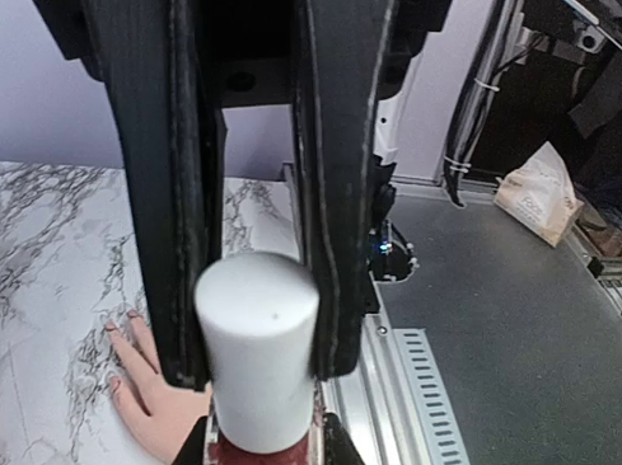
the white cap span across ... 1.4 cm
